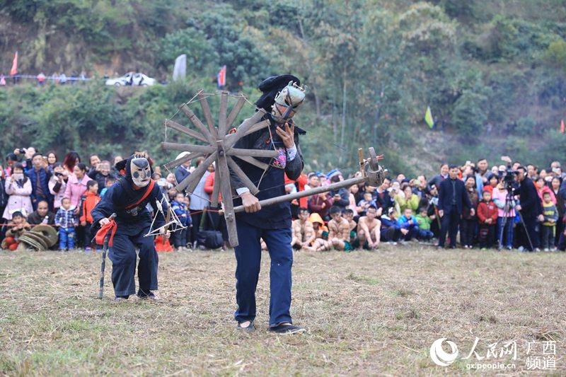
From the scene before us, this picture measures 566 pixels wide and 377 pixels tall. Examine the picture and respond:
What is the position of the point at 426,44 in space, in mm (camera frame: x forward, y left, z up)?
(36406, -7367, 7422)

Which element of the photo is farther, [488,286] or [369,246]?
[369,246]

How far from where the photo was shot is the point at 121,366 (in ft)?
16.6

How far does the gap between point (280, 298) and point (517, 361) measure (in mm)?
1997

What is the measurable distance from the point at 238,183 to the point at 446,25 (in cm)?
3149

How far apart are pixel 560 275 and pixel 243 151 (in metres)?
6.65

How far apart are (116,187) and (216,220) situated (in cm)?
675

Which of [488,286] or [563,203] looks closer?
[488,286]

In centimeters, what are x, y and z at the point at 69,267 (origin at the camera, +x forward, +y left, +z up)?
(1080, 325, -120)

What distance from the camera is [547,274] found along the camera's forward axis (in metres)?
10.8

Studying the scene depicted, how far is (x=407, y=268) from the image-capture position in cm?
1144

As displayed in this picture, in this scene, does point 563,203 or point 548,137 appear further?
point 548,137

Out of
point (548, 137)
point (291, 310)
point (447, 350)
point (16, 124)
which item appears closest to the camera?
point (447, 350)

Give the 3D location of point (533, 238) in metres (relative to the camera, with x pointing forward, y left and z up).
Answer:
(15.80, -5.60, -1.12)

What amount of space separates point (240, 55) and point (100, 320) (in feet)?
95.2

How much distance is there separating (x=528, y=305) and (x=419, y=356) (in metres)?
2.92

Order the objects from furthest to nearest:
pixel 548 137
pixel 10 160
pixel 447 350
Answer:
1. pixel 548 137
2. pixel 10 160
3. pixel 447 350

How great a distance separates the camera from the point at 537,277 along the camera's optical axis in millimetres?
10406

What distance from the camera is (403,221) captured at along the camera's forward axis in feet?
52.0

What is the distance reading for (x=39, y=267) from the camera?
1062 centimetres

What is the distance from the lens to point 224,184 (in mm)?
6113

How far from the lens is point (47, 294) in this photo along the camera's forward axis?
27.2ft

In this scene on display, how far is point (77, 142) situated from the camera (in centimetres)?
2995
